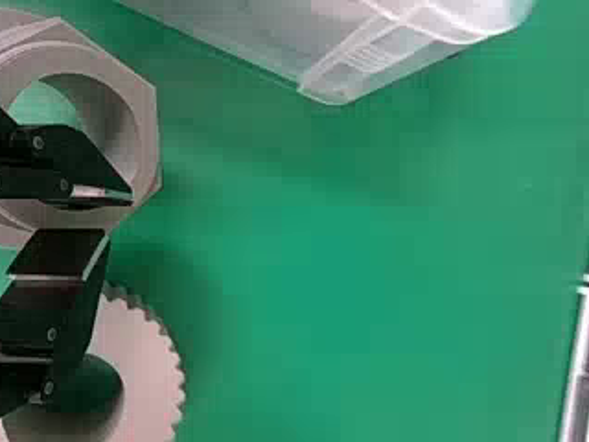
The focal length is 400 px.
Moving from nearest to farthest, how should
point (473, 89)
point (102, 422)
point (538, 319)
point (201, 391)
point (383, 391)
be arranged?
point (102, 422) < point (201, 391) < point (383, 391) < point (473, 89) < point (538, 319)

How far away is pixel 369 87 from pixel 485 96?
163mm

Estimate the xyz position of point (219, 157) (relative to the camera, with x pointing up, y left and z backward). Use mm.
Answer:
(42, 50, -264)

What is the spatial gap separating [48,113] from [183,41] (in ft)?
0.305

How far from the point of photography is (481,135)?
354 millimetres

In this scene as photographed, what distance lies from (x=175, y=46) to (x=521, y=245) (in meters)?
0.339

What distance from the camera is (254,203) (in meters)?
0.273

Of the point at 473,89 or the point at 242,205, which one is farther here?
the point at 473,89

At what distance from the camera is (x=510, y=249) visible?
0.366 meters

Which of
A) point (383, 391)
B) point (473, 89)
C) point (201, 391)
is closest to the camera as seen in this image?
point (201, 391)

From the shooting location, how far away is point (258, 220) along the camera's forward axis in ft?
0.897

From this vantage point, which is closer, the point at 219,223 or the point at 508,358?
the point at 219,223

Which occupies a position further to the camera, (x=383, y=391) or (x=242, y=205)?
(x=383, y=391)

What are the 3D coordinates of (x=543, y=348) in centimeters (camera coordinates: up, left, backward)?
(-12.4, -24.1, -38.2)

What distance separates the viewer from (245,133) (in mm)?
271

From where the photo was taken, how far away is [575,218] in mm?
401

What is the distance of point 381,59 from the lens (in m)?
0.215

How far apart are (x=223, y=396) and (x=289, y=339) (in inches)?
2.28

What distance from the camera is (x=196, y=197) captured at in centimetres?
25.7

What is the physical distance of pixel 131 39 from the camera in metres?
0.244

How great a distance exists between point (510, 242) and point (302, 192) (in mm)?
213

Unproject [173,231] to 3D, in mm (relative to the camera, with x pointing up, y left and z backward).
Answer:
(-6, 77, -251)

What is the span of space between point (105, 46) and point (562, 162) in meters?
0.414
